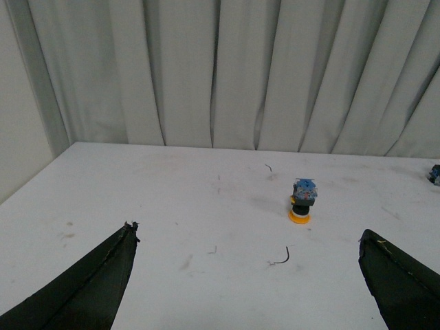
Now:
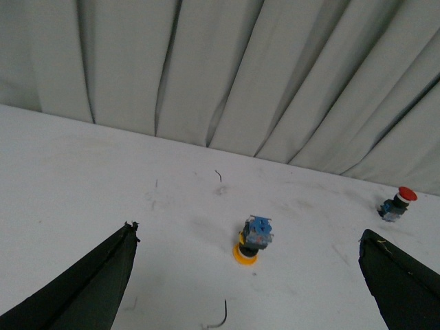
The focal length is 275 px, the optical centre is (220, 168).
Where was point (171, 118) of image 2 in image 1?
[223, 129]
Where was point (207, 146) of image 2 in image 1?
[256, 148]
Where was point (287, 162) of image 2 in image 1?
[330, 151]
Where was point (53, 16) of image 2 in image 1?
[135, 69]
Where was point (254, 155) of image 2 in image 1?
[298, 150]
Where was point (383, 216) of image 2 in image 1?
[434, 181]
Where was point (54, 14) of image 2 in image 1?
[136, 68]
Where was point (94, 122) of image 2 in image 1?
[165, 145]
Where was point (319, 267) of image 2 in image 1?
[370, 223]
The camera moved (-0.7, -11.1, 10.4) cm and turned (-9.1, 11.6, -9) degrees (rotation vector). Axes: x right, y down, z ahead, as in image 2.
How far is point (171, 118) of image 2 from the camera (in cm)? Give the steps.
Match in image 1: (223, 129)
Lens distortion: small
With the camera's turn undone = (223, 129) rotated by (9.1, -11.6, 9) degrees = (176, 79)
Shift in y = 79 - 118 = -39 px
Pixels from centre = 79 - 168 = -89 px
Depth = (focal length * move down - pixels from centre * move ahead) / shift = (275 * (-11.1) - (-89) * 10.4) / (-39) = (-3052.5 - (-925.6)) / (-39) = -2126.9 / (-39) = 54.5 cm
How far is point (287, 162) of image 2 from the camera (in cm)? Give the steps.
Match in image 1: (330, 151)
Lens distortion: small
With the camera's turn undone = (330, 151) rotated by (9.1, -11.6, 9) degrees = (275, 121)
Shift in y = 121 - 162 = -41 px
Pixels from centre = 121 - 168 = -47 px
Depth = (focal length * move down - pixels from centre * move ahead) / shift = (275 * (-11.1) - (-47) * 10.4) / (-41) = (-3052.5 - (-488.8)) / (-41) = -2563.7 / (-41) = 62.5 cm
